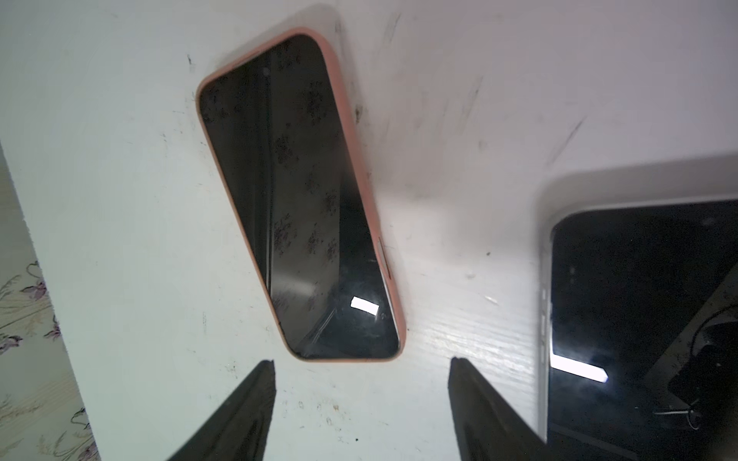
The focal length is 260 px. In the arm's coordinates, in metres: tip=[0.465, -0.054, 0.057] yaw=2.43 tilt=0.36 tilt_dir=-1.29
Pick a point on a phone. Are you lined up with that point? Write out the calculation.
Phone: pixel (273, 103)
Spot straight below the gripper: (386, 315)
Offset right in the image: about -0.052 m
Offset up in the image: about 0.092 m
Image right, in the arm's axes = (cos(yaw), sin(yaw)) = (cos(2.43), sin(2.43)) = (-0.757, 0.653)
Image up, in the arm's axes = (-sin(yaw), cos(yaw)) = (-0.653, -0.757)
Move = offset right * image right + offset up * image up = -0.052 * (-0.757, 0.653) + 0.092 * (-0.653, -0.757) = (-0.021, -0.104) m
Goal = tip + move = (0.465, -0.054) + (-0.021, -0.104) = (0.444, -0.158) m
Distance to move = sqrt((-0.021)^2 + (-0.104)^2) = 0.106 m
Lined up (within 0.02 m)? 0.106 >= 0.02, so no
